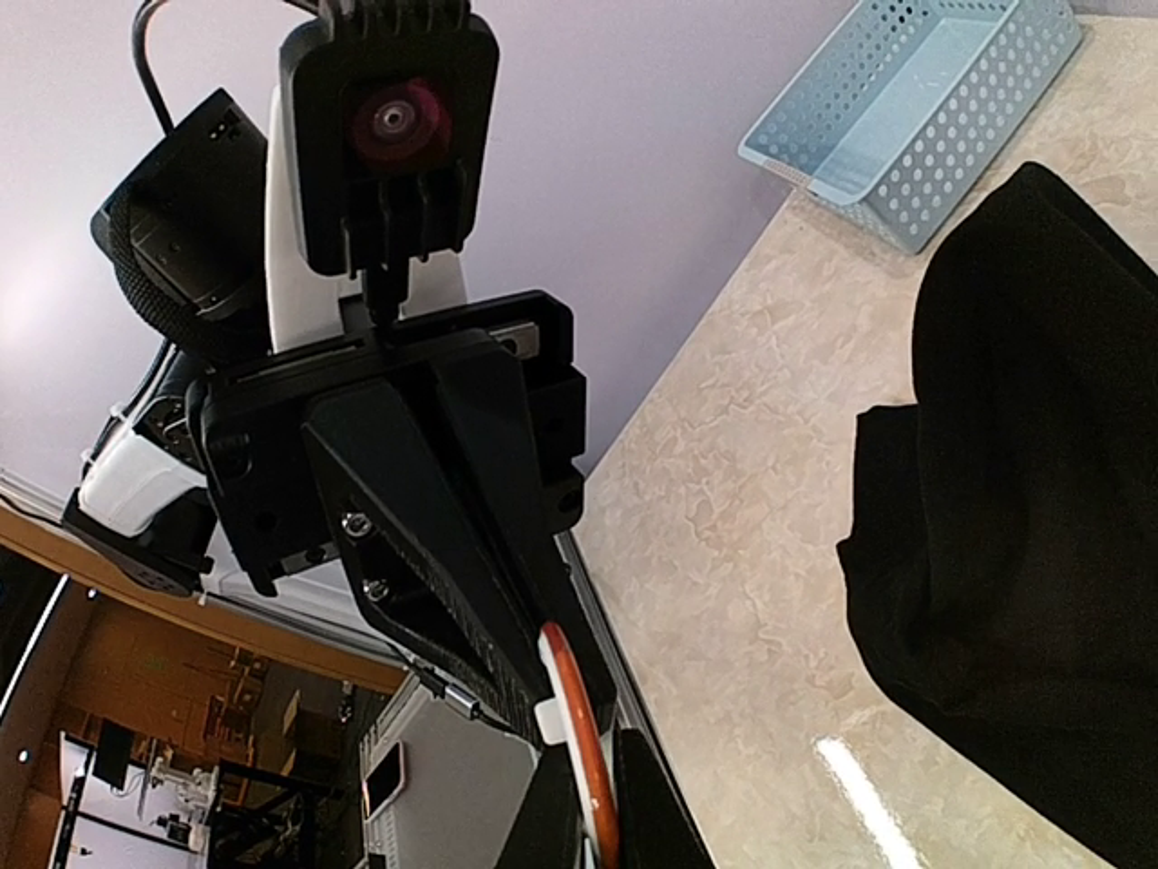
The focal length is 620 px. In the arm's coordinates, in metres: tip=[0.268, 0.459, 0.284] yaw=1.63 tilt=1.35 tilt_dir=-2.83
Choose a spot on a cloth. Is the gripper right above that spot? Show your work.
Cloth: pixel (999, 556)
Going straight down, the gripper lands at: (1004, 797)
Error right in the image ≈ 0.050 m
Error up in the image ≈ 0.095 m
Image right, in the arm's axes = (cos(yaw), sin(yaw)) = (cos(1.63), sin(1.63)) = (-0.059, 0.998)
Image up, in the arm's axes = (-sin(yaw), cos(yaw)) = (-0.998, -0.059)
Move = error right × image right + error up × image up = 0.050 × (-0.059, 0.998) + 0.095 × (-0.998, -0.059) = (-0.098, 0.044) m
New position = tip + move = (0.268, 0.459) + (-0.098, 0.044) = (0.170, 0.503) m
Distance to move = √((-0.098)² + 0.044²) = 0.107 m
Lined up (within 0.02 m)? 0.107 ≥ 0.02, so no
